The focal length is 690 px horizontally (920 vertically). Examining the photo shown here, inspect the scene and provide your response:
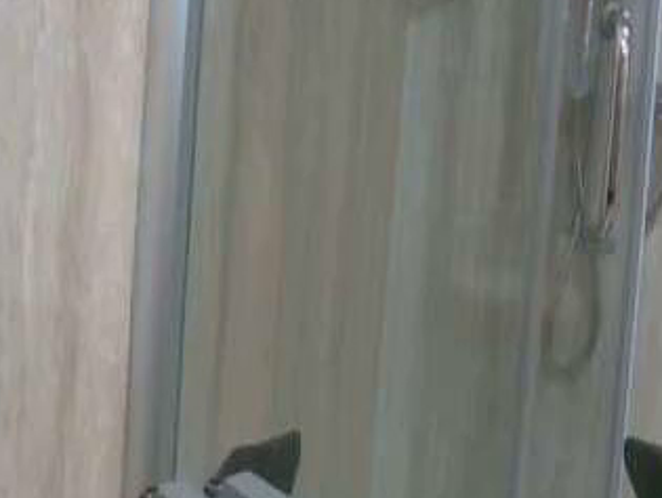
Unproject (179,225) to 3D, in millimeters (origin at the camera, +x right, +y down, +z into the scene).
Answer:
(-136, -17, 668)

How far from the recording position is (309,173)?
643 mm

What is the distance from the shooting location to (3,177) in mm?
532

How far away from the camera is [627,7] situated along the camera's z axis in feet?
1.862

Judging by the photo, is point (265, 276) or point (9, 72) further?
point (265, 276)

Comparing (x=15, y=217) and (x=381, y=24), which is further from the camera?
(x=381, y=24)

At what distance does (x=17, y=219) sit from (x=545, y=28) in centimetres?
43.1

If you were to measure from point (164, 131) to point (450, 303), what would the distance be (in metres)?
0.289

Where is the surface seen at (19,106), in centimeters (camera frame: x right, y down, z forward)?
(-22.3, -7.9, 53.9)

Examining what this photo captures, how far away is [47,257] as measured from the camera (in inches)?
22.70

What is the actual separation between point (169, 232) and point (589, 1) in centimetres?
40.9

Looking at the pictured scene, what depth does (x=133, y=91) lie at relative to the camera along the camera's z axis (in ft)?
2.133

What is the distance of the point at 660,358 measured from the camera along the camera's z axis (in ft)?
4.048

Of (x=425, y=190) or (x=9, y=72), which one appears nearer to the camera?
(x=9, y=72)

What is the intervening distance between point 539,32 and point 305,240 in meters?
0.253

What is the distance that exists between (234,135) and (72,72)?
151 mm

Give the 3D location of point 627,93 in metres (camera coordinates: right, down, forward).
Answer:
(0.259, -0.102, 0.566)

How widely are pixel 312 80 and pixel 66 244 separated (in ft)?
0.759

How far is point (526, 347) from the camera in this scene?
1.900ft

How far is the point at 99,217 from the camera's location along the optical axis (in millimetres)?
625

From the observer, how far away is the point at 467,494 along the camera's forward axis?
0.601m
